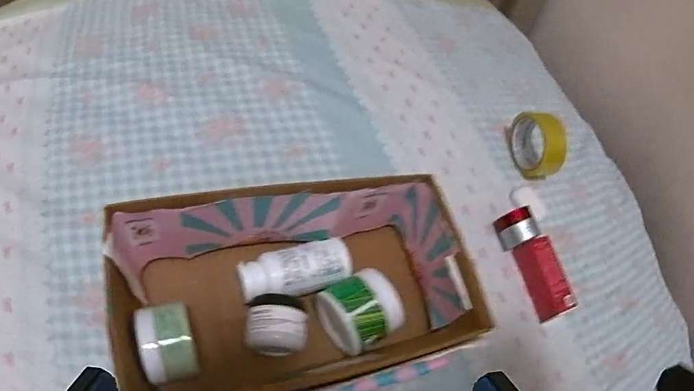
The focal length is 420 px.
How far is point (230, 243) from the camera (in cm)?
42.0
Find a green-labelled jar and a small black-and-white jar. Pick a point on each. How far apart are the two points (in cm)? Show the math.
Green-labelled jar: pixel (360, 311), depth ≈ 36.9 cm
Small black-and-white jar: pixel (273, 325), depth ≈ 36.0 cm
Difference in the image plane ≈ 7.8 cm
Depth difference = 36.9 − 36.0 = 0.9 cm
Straight-line distance = √(difference in the image plane² + depth difference²) = √(7.8² + 0.9²) = 7.9 cm
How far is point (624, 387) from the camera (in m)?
0.430
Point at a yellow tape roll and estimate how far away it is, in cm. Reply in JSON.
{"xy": [539, 145], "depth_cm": 56.3}
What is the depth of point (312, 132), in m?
0.510
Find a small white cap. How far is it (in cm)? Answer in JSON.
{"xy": [527, 198], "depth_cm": 53.9}
